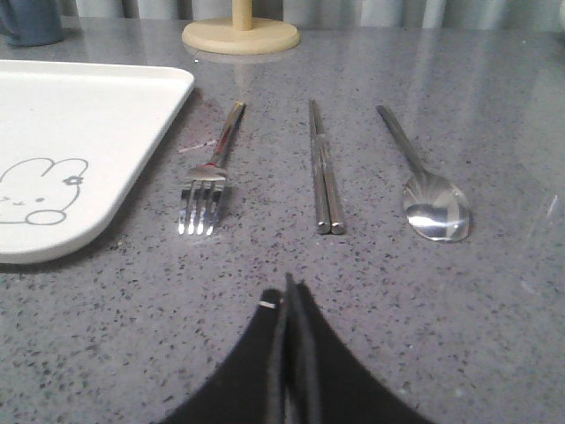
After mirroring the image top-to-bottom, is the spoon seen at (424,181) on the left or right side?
right

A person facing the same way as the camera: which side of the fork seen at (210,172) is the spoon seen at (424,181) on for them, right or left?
right

